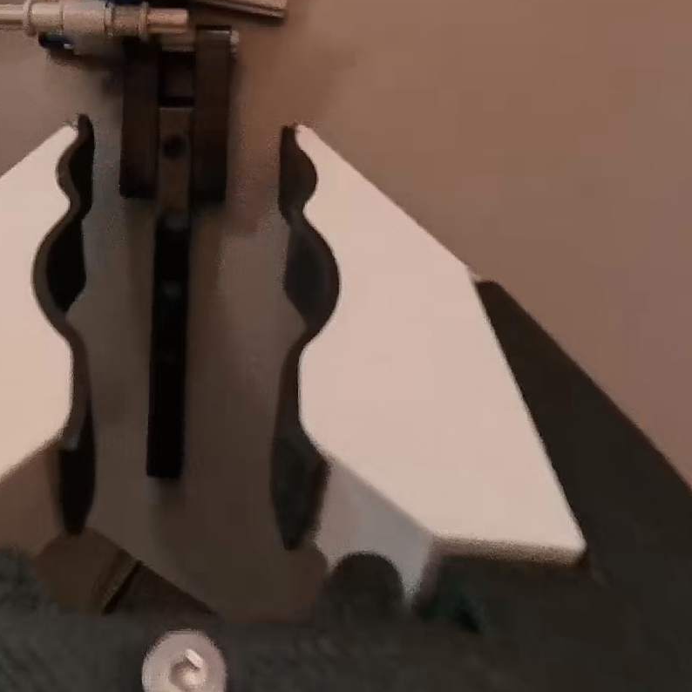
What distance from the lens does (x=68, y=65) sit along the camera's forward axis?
0.492 feet

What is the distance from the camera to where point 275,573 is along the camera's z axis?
17.8 cm

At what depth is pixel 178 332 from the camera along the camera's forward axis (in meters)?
0.159

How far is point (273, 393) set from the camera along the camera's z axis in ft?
0.562

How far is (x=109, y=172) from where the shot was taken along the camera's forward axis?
0.157 meters

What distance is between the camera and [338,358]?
8.4cm

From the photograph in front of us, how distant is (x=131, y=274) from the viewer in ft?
0.529

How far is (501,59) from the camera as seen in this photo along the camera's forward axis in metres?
0.167
